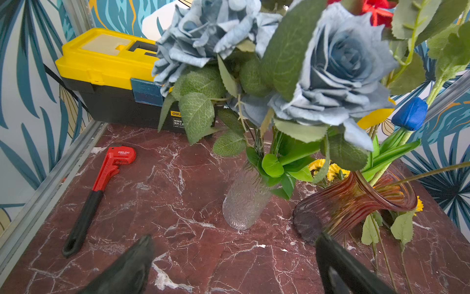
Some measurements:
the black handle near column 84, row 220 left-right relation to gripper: Left.
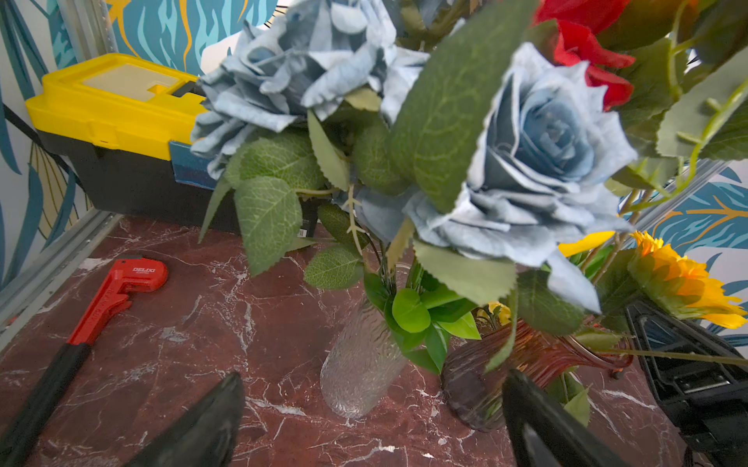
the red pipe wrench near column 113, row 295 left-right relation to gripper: Left.
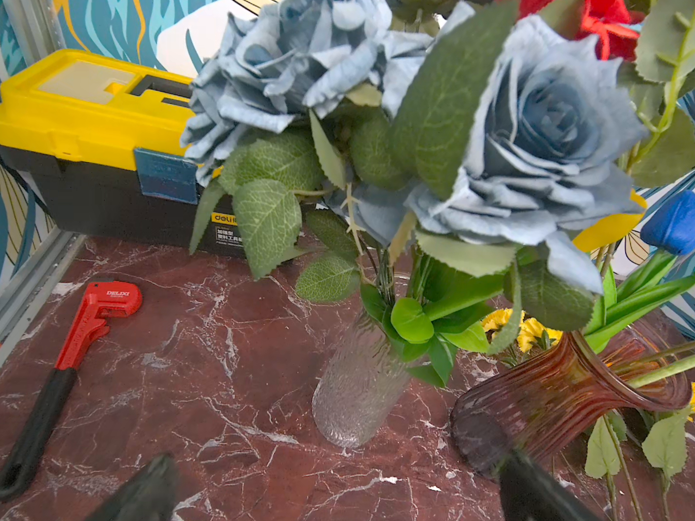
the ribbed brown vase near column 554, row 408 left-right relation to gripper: Right.
